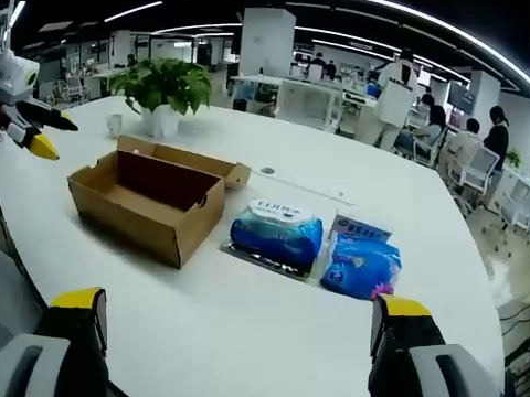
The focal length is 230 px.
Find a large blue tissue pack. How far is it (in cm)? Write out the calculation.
Location: (279, 232)
Endpoints: (237, 218), (320, 245)
Size in pixels = √((320 − 237)² + (245 − 218)²) = 87 px
Real size ≈ 13.9 cm
Depth = focal length × real size / size in pixels = 230 × 13.9 / 87 = 36.7 cm
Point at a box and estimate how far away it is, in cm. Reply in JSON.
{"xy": [155, 201], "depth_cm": 48.4}
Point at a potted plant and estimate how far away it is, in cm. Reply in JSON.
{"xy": [167, 86], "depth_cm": 71.0}
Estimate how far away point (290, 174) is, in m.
0.64
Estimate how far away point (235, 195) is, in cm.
53.3
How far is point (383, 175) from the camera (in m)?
0.71
